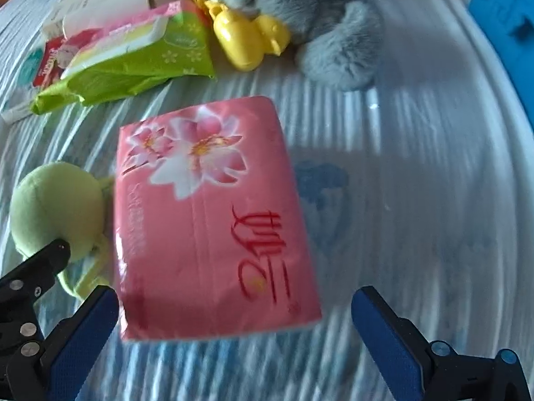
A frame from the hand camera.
Could a parallel gripper set to 20 centimeters close around the pink tissue pack at pixel (208, 223)? (Use 'none' if it's out of view.)
yes
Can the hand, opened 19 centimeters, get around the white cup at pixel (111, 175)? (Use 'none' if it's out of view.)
none
